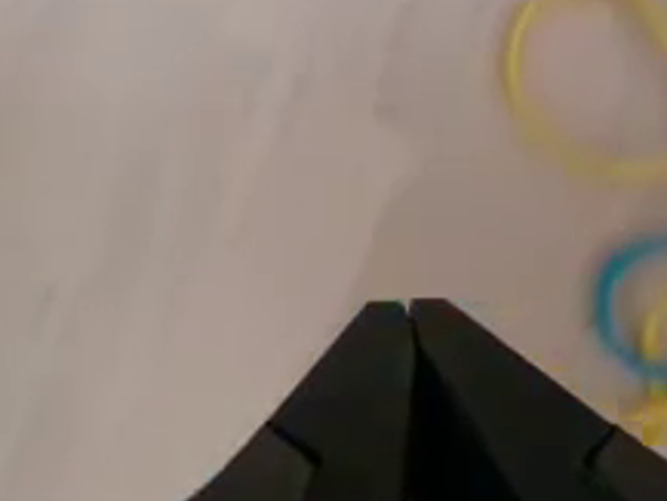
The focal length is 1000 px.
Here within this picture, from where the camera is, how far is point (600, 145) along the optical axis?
7.84 inches

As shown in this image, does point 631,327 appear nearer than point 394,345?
No

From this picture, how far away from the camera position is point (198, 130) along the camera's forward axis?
0.649ft

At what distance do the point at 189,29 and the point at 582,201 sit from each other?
0.086m

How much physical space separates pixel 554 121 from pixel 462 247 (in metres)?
0.031

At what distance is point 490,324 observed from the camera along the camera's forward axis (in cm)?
20.4

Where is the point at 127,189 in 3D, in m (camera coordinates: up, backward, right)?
(0.013, -0.200, -0.042)

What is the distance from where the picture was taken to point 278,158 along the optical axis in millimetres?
199

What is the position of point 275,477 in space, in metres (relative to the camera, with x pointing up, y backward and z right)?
(-0.015, -0.068, -0.004)

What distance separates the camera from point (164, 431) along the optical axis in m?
0.207

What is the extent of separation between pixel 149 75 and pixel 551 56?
0.263 ft

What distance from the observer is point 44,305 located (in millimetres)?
203

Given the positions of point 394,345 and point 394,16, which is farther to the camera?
point 394,16

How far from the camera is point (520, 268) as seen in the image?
202 mm

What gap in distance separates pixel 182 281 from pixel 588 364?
0.083 m

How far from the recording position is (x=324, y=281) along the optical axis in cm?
20.3

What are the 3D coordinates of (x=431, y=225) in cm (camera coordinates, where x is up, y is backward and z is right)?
(0.5, -20.1, 1.9)

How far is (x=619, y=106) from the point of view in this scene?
0.198m

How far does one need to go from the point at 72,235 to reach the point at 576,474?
150mm

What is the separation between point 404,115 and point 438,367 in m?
0.116
